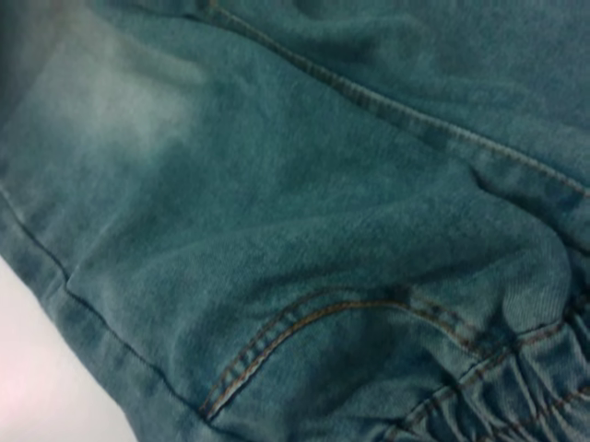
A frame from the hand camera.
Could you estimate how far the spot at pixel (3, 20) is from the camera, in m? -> It's about 0.355 m away.
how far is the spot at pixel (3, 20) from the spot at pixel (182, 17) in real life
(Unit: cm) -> Approximately 14.5 cm.
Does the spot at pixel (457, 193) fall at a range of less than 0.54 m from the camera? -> yes
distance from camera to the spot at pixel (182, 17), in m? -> It's 0.290 m away.
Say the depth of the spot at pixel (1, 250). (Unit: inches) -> Approximately 12.0 in.
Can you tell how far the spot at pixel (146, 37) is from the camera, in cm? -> Estimated at 29.8 cm.
